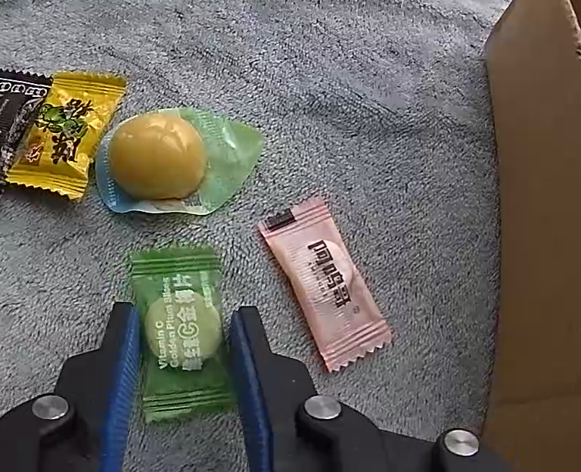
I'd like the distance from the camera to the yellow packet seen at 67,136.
12 cm.
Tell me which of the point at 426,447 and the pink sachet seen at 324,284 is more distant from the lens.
The pink sachet seen at 324,284.
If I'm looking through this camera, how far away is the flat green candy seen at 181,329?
11 cm.
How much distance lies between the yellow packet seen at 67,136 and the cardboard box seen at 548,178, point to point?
14 cm.
